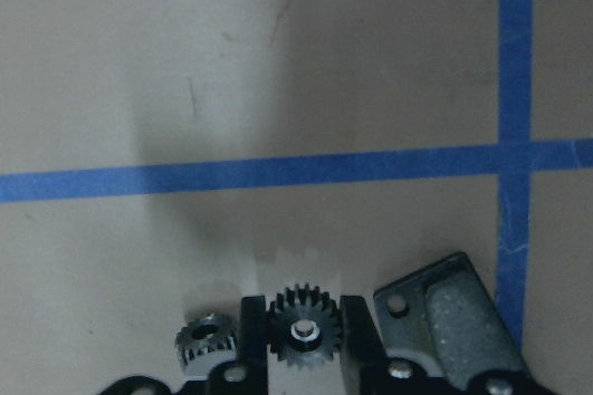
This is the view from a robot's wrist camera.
Before approaching the small bearing gear seen at (x=305, y=327), the arm must first move 0.0 centimetres to the right and 0.5 centimetres up.
